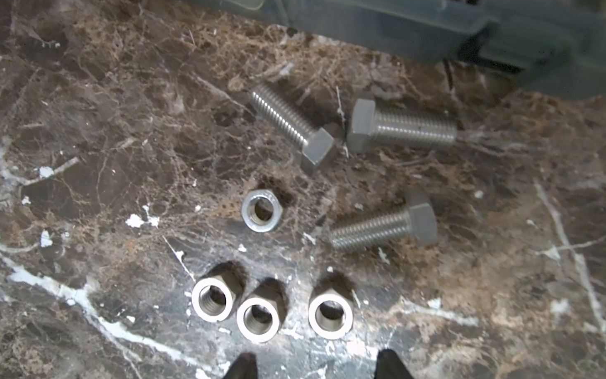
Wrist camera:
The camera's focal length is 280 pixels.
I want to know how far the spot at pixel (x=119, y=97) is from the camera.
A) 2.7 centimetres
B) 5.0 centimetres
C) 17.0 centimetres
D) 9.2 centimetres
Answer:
C) 17.0 centimetres
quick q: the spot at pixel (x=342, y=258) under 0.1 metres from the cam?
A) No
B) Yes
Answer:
A) No
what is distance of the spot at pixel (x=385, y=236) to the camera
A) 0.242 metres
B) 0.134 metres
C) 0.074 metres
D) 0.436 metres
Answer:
B) 0.134 metres
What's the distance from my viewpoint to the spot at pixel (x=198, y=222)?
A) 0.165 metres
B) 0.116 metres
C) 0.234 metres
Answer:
A) 0.165 metres
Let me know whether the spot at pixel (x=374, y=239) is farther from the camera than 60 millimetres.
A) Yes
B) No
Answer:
A) Yes
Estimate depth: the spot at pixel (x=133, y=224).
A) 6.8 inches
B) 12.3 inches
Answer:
A) 6.8 inches
